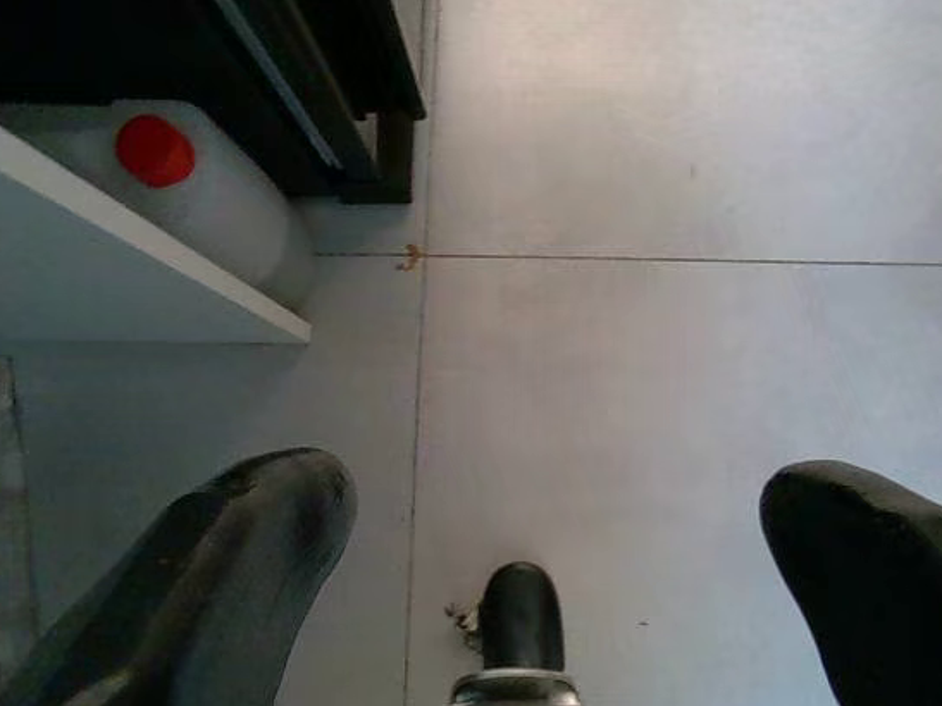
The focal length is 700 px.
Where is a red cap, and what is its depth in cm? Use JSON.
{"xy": [162, 159], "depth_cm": 44.0}
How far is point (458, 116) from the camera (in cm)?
67.8
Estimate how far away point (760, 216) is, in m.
0.657
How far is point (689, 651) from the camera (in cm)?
63.4
